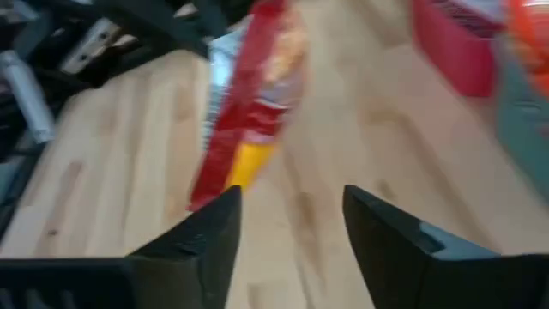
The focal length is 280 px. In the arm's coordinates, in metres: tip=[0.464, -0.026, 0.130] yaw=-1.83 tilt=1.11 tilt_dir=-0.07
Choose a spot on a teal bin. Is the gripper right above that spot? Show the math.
Teal bin: pixel (523, 106)
Where the gripper would land: (347, 291)
Gap right in the picture ~ 0.125 m
Gap up in the picture ~ 0.072 m
Picture right, in the arm's axes = (cos(yaw), sin(yaw)) = (cos(-1.83), sin(-1.83)) = (-0.256, -0.967)
Picture up, in the arm's axes = (-sin(yaw), cos(yaw)) = (0.967, -0.256)
Move = gap right * picture right + gap up * picture up = 0.125 * (-0.256, -0.967) + 0.072 * (0.967, -0.256) = (0.038, -0.139) m
Goal = tip + move = (0.464, -0.026) + (0.038, -0.139) = (0.502, -0.165) m
Length of the move = sqrt(0.038**2 + (-0.139)**2) = 0.144 m
Lined up (within 0.02 m)? 0.144 >= 0.02, so no
